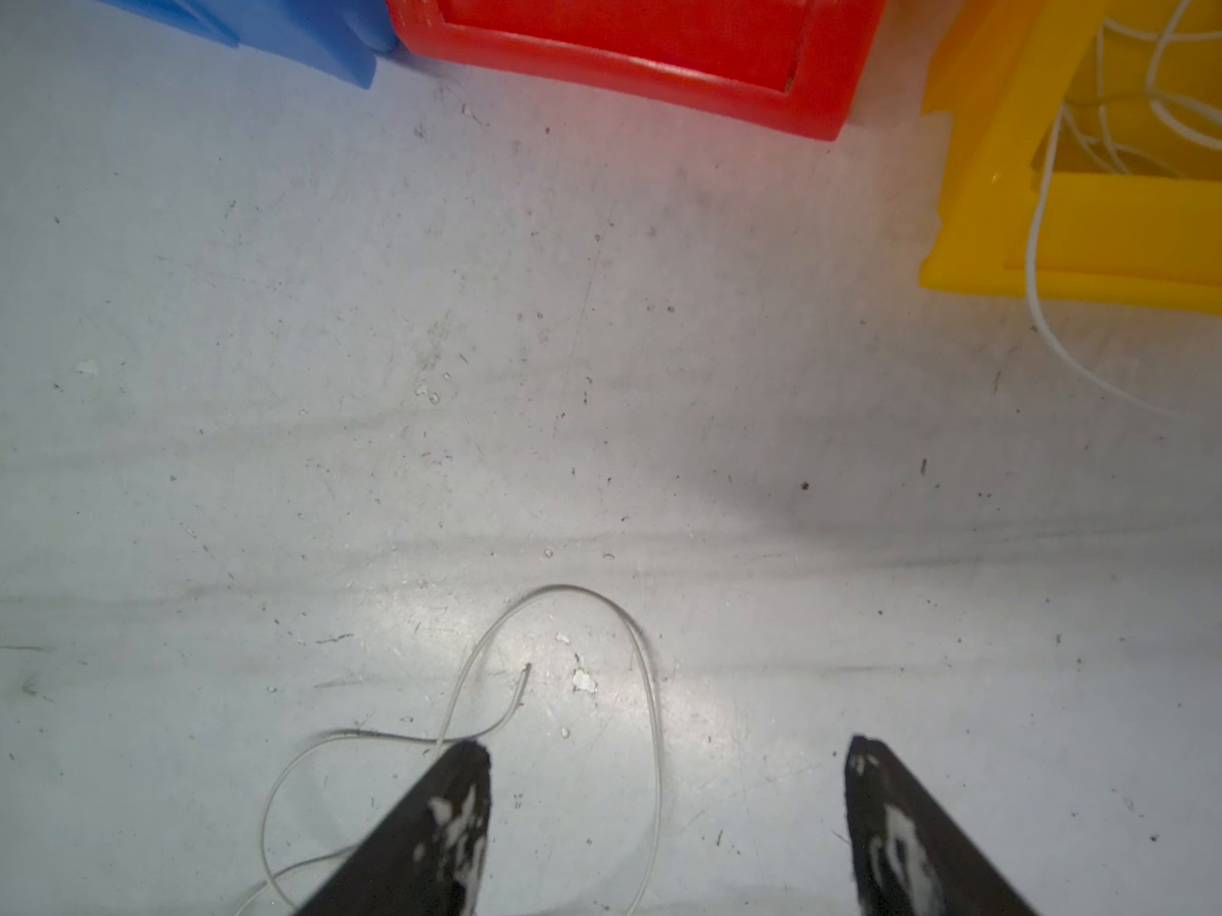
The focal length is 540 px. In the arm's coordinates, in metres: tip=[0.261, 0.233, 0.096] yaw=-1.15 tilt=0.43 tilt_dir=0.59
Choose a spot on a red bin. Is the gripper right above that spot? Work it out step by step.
Red bin: pixel (755, 53)
Spot straight below the gripper: (689, 618)
Offset right in the image ≈ 0.016 m
Offset up in the image ≈ 0.142 m
Image right, in the arm's axes = (cos(yaw), sin(yaw)) = (cos(-1.15), sin(-1.15)) = (0.408, -0.913)
Image up, in the arm's axes = (-sin(yaw), cos(yaw)) = (0.913, 0.408)
Move = offset right * image right + offset up * image up = 0.016 * (0.408, -0.913) + 0.142 * (0.913, 0.408) = (0.136, 0.043) m
New position = tip + move = (0.261, 0.233) + (0.136, 0.043) = (0.397, 0.276) m
Length of the move = sqrt(0.136^2 + 0.043^2) = 0.143 m
Lined up (within 0.02 m)? 0.143 >= 0.02, so no
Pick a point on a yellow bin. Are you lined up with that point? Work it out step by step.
Yellow bin: pixel (1218, 242)
Spot straight below the gripper: (689, 618)
Offset right in the image ≈ 0.124 m
Offset up in the image ≈ 0.098 m
Image right, in the arm's axes = (cos(yaw), sin(yaw)) = (cos(-1.15), sin(-1.15)) = (0.408, -0.913)
Image up, in the arm's axes = (-sin(yaw), cos(yaw)) = (0.913, 0.408)
Move = offset right * image right + offset up * image up = 0.124 * (0.408, -0.913) + 0.098 * (0.913, 0.408) = (0.140, -0.073) m
New position = tip + move = (0.261, 0.233) + (0.140, -0.073) = (0.401, 0.160) m
Length of the move = sqrt(0.140^2 + (-0.073)^2) = 0.158 m
Lined up (within 0.02 m)? 0.158 >= 0.02, so no
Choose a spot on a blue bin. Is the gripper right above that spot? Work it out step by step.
Blue bin: pixel (324, 26)
Spot straight below the gripper: (689, 618)
Offset right in the image ≈ -0.090 m
Offset up in the image ≈ 0.149 m
Image right, in the arm's axes = (cos(yaw), sin(yaw)) = (cos(-1.15), sin(-1.15)) = (0.408, -0.913)
Image up, in the arm's axes = (-sin(yaw), cos(yaw)) = (0.913, 0.408)
Move = offset right * image right + offset up * image up = -0.090 * (0.408, -0.913) + 0.149 * (0.913, 0.408) = (0.099, 0.143) m
New position = tip + move = (0.261, 0.233) + (0.099, 0.143) = (0.360, 0.376) m
Length of the move = sqrt(0.099^2 + 0.143^2) = 0.174 m
Lined up (within 0.02 m)? 0.174 >= 0.02, so no
